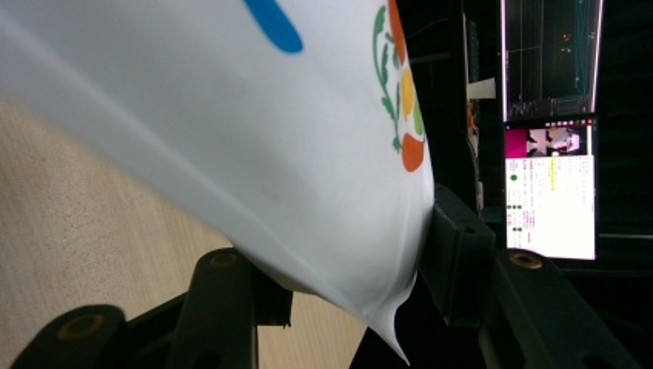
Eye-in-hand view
Q1. When you look at this picture and think about how far things are from the camera, which would you say is nearer, the surface at column 402, row 274 or the surface at column 641, row 239?
A1. surface at column 402, row 274

Q2. When you look at this picture and think about how far things are from the camera, which would you say is nearer, the surface at column 615, row 123 or the surface at column 190, row 237?
A2. surface at column 190, row 237

Q3. When you look at this picture and think about how far things are from the camera, which would you say is nearer, the surface at column 550, row 156 or the surface at column 173, row 306?
A3. surface at column 173, row 306

Q4. Estimate depth: the surface at column 622, row 168. Measure in meters. Number only.
A4. 1.76

Q5. Please determine how far apart the surface at column 173, row 306 and the surface at column 622, row 168 are. Measure in meters. Number only.
A5. 2.34

Q6. Can you estimate how far the surface at column 550, row 156 is from the surface at column 190, row 237 in meters? Number only.
A6. 2.02

